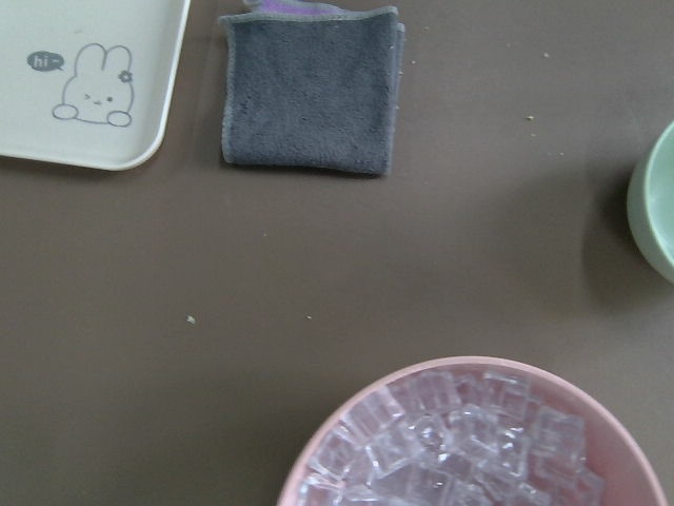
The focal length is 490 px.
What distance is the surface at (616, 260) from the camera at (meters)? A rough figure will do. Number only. 0.35
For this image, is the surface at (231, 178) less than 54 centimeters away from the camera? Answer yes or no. yes
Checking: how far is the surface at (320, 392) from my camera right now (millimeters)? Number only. 342
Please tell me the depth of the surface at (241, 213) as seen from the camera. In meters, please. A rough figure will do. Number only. 0.36
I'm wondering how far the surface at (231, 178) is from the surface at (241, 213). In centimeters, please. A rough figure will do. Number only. 3
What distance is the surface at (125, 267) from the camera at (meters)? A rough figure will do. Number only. 0.35
